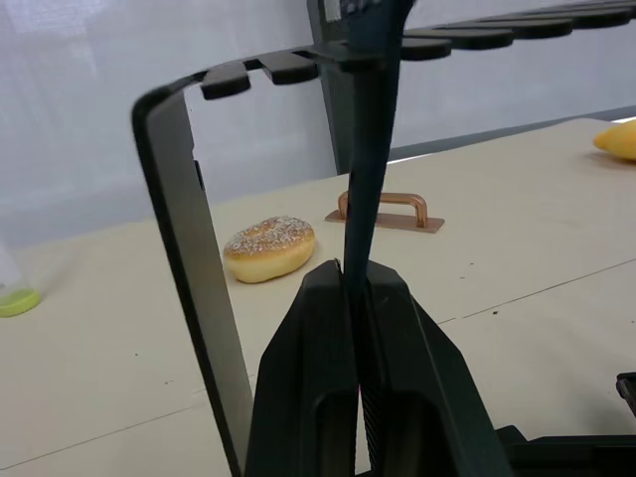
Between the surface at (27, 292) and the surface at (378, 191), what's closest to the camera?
the surface at (378, 191)
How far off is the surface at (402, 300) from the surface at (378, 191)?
about 0.021 meters
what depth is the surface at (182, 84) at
about 0.069 meters
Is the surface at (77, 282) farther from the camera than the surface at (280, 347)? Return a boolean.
true
